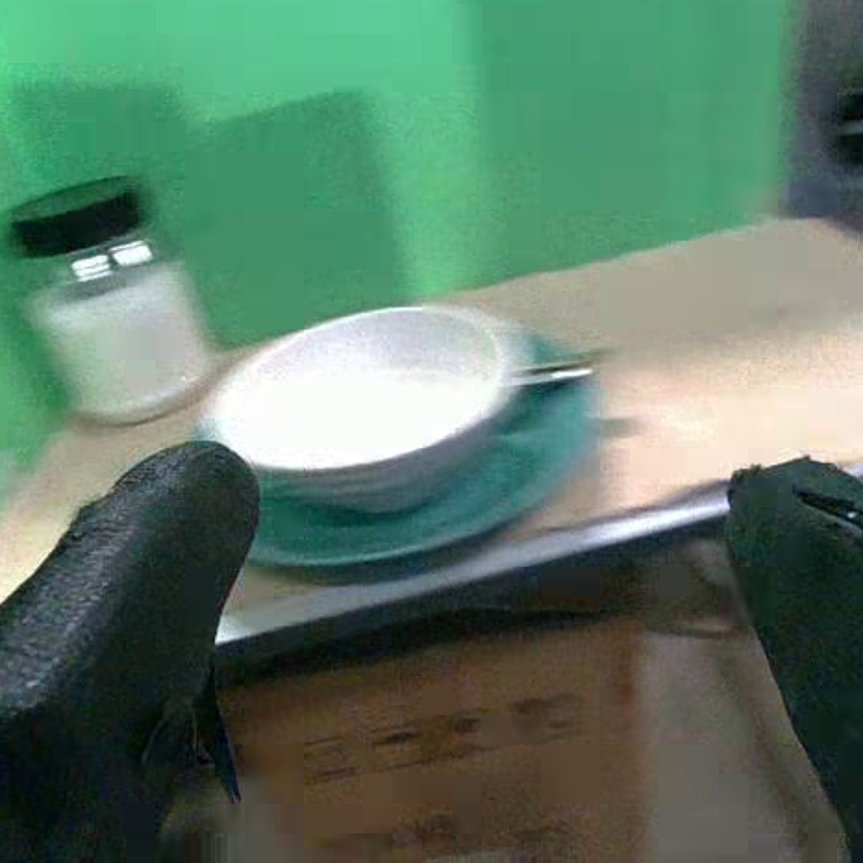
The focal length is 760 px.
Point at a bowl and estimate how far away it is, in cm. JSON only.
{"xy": [362, 410], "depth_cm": 44.2}
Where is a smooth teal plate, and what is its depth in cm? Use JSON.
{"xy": [543, 441], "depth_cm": 39.0}
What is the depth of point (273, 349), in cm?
43.3
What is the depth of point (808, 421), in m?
0.40
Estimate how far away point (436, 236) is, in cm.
61.4
